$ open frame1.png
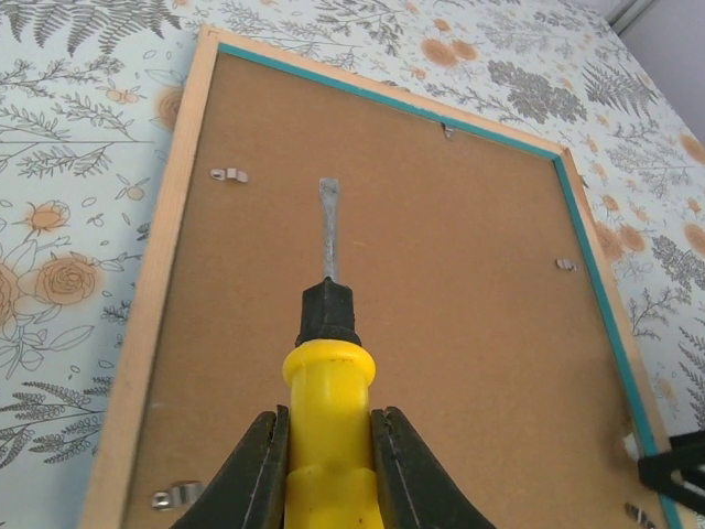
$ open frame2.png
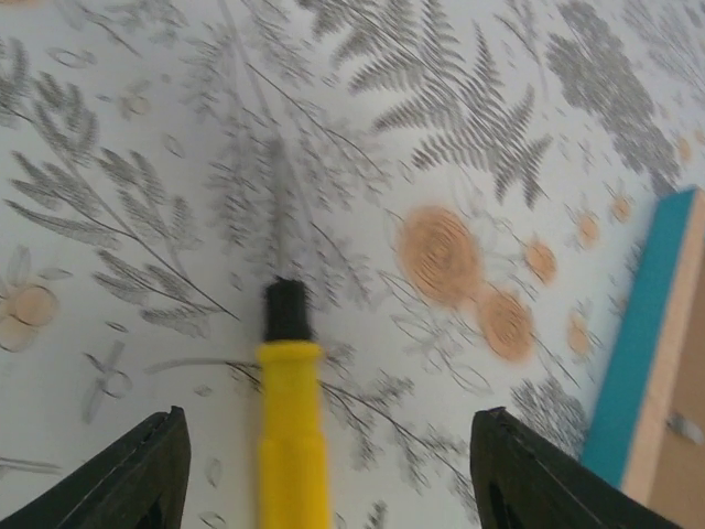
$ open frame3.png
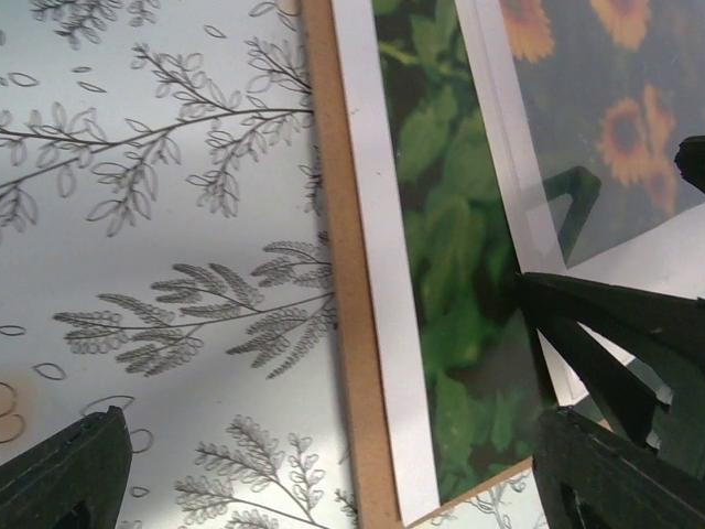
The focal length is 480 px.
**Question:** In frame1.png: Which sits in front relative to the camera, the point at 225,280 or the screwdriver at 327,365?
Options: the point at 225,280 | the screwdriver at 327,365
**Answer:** the screwdriver at 327,365

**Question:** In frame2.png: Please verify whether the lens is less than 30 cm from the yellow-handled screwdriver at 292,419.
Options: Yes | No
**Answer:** Yes

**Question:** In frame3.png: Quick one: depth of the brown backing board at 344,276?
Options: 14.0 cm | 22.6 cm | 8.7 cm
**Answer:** 14.0 cm

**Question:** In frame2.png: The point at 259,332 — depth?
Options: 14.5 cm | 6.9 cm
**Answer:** 14.5 cm

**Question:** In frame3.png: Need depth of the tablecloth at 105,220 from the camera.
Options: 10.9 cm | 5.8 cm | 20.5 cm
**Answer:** 10.9 cm

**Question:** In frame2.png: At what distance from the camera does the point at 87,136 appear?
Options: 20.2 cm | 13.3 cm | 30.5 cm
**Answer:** 13.3 cm

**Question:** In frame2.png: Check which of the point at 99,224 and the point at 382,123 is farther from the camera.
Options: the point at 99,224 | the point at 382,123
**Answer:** the point at 382,123

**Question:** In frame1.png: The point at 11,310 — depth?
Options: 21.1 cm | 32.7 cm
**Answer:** 21.1 cm

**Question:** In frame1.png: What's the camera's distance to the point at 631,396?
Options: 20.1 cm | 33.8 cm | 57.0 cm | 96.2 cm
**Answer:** 33.8 cm

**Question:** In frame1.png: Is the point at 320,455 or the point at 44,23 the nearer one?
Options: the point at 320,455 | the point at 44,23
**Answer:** the point at 320,455

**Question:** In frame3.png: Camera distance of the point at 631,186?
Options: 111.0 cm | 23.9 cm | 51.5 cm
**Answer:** 23.9 cm

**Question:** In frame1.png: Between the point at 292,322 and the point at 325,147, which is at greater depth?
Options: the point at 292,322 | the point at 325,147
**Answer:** the point at 325,147

